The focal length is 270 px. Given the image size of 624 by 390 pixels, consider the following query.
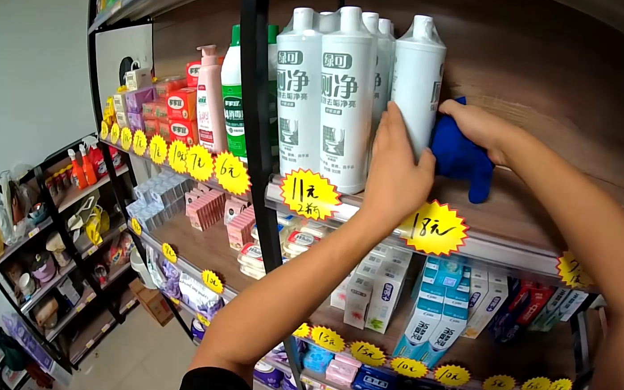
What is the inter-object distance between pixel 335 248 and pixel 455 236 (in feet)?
0.567

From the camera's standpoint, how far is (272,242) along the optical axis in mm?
538

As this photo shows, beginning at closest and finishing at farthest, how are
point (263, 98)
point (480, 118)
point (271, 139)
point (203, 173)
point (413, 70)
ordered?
point (480, 118)
point (413, 70)
point (263, 98)
point (271, 139)
point (203, 173)

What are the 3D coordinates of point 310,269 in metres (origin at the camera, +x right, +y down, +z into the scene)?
(-0.003, 0.080, 0.284)

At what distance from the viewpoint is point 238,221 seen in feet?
2.914

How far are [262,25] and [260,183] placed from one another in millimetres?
252

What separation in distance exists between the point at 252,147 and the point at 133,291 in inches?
82.61

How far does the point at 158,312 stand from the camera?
169.9 cm

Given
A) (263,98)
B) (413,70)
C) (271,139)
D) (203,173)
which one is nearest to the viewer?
(413,70)

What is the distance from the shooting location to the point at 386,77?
1.237 feet

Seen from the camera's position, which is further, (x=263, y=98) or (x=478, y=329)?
(x=478, y=329)

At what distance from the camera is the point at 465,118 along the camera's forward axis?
30.0 centimetres

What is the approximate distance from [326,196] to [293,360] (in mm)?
726

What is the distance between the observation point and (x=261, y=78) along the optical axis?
1.214 feet

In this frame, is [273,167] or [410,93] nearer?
[410,93]

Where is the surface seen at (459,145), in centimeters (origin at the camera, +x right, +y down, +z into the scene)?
(19.3, -6.5, 31.6)

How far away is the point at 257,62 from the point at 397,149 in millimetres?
232

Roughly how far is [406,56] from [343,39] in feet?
0.290

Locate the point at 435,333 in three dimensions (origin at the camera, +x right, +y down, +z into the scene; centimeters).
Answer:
(23.3, 27.5, 44.5)

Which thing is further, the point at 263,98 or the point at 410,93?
the point at 263,98

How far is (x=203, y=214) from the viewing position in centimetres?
99.0

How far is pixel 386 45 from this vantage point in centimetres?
35.2

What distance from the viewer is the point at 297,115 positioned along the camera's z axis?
14.86 inches
